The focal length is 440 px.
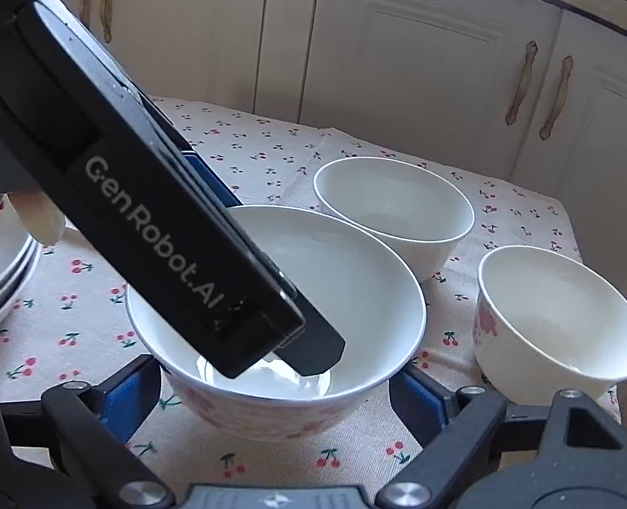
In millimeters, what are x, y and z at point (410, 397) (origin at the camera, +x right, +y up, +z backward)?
(28, -40, -120)

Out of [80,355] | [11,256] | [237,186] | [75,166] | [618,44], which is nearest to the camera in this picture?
[75,166]

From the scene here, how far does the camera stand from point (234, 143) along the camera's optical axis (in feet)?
1.459

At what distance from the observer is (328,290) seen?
183 millimetres

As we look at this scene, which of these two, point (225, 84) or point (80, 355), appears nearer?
point (80, 355)

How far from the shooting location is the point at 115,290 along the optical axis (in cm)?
25.2

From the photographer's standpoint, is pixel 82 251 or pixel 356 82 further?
pixel 356 82

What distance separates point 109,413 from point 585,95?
73.6 centimetres

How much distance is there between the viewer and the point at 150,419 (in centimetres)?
18.7

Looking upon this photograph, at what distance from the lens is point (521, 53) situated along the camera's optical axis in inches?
22.97

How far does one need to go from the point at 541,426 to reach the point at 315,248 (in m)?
0.120

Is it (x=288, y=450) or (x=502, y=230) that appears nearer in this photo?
(x=288, y=450)

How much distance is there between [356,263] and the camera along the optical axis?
0.179 metres

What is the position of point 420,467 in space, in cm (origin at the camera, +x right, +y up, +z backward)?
(1.8, -3.4, -6.5)

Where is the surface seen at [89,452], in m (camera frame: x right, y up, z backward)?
(-0.037, -0.033, -0.062)

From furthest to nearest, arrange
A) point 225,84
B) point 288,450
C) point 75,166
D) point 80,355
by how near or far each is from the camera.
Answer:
point 225,84, point 80,355, point 288,450, point 75,166

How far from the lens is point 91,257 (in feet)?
0.896

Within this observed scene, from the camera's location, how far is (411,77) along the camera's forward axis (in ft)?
2.167

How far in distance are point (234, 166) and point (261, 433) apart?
1.028 feet

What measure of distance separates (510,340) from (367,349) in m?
0.081

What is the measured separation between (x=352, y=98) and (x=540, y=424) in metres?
0.690

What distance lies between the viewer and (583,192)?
25.86 inches

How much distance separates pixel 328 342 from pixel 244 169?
11.81 inches
